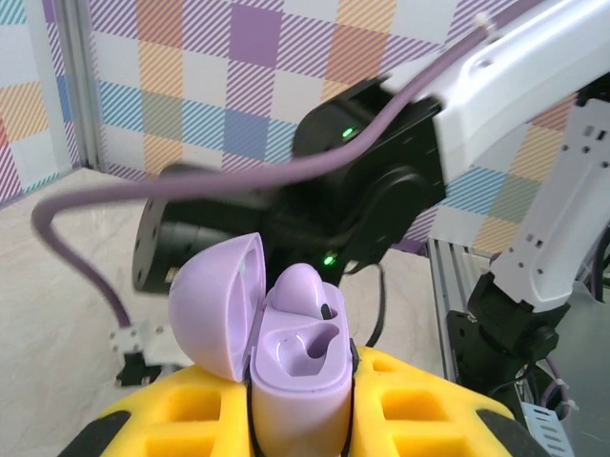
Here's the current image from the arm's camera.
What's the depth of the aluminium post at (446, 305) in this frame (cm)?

58.2

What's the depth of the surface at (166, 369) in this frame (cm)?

23.9

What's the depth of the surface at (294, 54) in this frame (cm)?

63.9

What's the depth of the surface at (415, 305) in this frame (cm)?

56.9

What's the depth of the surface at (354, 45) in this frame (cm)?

61.2

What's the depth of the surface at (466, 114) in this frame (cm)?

19.0

